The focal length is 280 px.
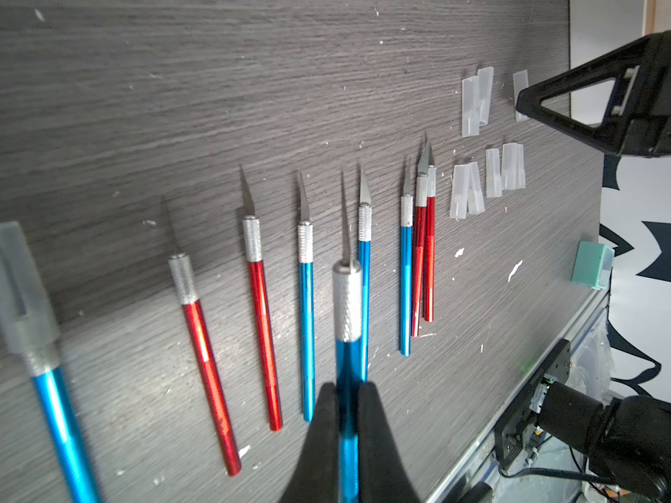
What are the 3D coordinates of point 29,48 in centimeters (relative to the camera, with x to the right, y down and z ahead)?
(-9.9, -6.1, 9.1)

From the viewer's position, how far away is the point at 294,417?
0.574 ft

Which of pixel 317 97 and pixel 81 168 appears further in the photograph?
pixel 317 97

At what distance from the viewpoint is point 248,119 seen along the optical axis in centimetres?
13.2

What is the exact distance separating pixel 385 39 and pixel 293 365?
7.53 inches

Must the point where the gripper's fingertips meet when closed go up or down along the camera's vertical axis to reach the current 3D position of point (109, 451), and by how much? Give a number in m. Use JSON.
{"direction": "down", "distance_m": 0.032}

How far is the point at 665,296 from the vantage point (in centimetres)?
48.0

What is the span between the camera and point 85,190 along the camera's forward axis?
105 millimetres

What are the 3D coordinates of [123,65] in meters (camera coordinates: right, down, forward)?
(-0.079, -0.065, 0.104)

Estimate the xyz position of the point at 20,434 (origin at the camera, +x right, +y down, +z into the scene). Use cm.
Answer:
(-11.5, 6.2, 10.7)

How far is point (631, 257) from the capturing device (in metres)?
0.49

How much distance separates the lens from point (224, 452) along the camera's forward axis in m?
0.15

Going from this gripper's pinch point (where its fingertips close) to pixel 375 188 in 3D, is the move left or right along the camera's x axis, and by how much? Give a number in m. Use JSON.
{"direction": "right", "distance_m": 0.024}

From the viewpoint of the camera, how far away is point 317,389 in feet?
0.59

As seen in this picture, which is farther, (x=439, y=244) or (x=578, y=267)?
(x=578, y=267)

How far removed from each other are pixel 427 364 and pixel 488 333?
9.9 centimetres

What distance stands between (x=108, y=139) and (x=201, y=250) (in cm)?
5.1

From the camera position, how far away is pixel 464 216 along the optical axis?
226mm

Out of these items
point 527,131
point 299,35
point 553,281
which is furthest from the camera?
point 553,281

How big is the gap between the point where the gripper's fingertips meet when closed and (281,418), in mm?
85

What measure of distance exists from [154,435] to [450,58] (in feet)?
0.91

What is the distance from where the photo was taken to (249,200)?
0.14 meters

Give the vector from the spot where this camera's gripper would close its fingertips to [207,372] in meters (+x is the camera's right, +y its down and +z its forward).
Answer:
(-0.062, 0.005, 0.038)

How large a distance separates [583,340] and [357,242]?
53.0 cm

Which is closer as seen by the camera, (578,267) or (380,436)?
(380,436)

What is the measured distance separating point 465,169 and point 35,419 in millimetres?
268

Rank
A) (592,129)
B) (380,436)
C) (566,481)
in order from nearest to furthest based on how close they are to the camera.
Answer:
(380,436), (592,129), (566,481)
